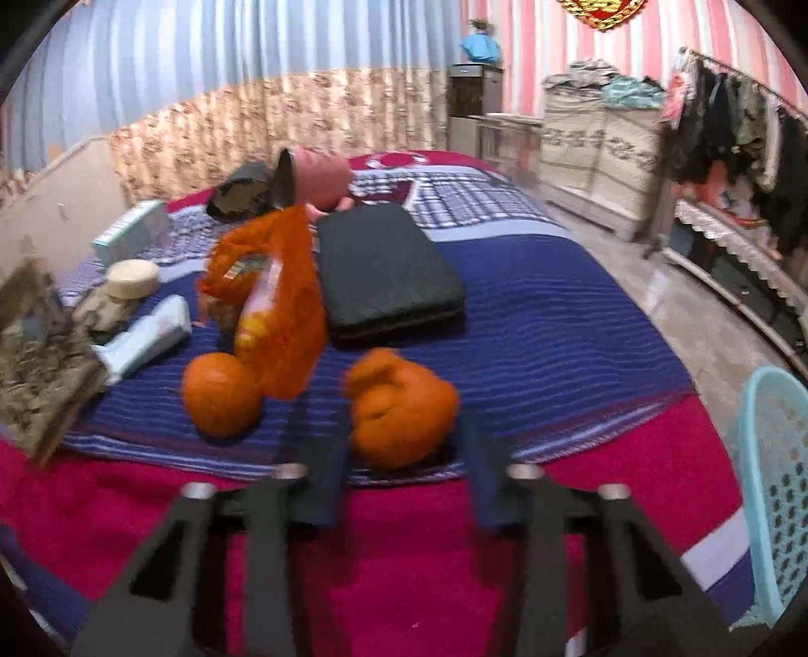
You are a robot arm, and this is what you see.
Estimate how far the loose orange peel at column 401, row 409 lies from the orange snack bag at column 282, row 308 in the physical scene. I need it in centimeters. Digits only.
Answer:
5.5
